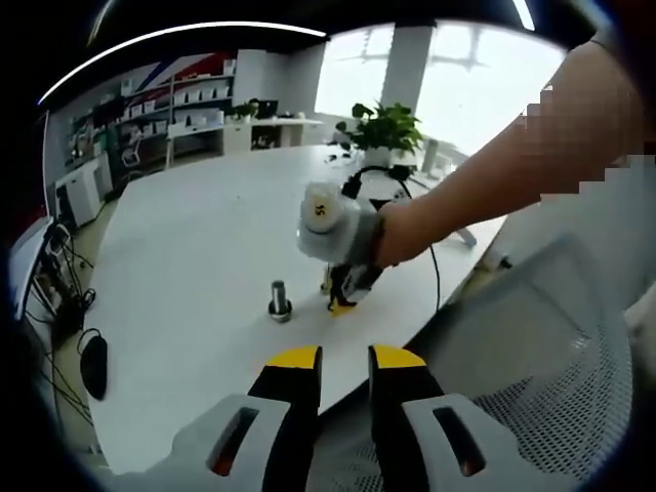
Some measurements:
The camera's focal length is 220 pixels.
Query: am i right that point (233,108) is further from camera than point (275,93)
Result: no
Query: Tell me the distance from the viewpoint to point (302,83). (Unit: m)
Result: ~3.89 metres
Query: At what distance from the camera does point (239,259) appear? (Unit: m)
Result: ~0.39 metres
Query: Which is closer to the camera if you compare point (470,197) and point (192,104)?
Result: point (470,197)
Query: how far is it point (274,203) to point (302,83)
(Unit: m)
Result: ~5.02 metres
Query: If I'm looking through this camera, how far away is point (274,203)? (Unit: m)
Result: ~0.60 metres
